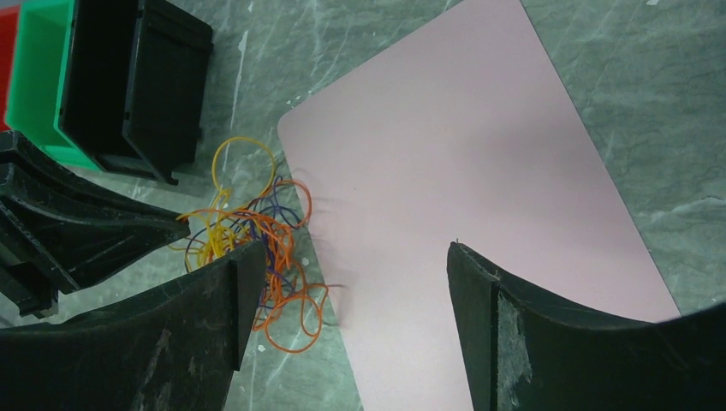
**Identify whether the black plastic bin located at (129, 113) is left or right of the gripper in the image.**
left

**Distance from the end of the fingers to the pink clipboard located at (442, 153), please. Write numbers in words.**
fifteen centimetres

